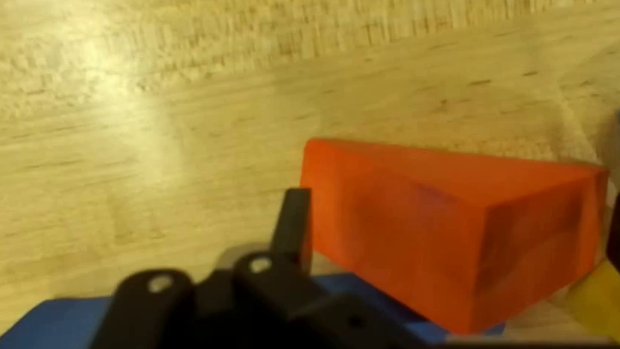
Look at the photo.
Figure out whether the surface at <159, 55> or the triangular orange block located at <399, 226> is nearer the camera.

Of the surface at <159, 55> and the triangular orange block located at <399, 226>, the one nearer the lens is the triangular orange block located at <399, 226>.

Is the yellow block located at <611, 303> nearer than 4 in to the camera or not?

nope

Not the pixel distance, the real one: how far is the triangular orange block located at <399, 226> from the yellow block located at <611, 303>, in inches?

The direct distance between the triangular orange block located at <399, 226> and the yellow block located at <611, 303> works out to 2.9 in.

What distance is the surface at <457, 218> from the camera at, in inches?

The surface at <457, 218> lies at roughly 5.7 in from the camera.

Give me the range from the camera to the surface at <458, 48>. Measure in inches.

The camera sees the surface at <458, 48> at a depth of 6.9 in.

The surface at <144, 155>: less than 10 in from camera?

yep

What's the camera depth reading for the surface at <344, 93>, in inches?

The surface at <344, 93> has a depth from the camera of 7.3 in.

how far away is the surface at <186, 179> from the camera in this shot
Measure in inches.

The distance between the lens and the surface at <186, 179> is 7.9 in.

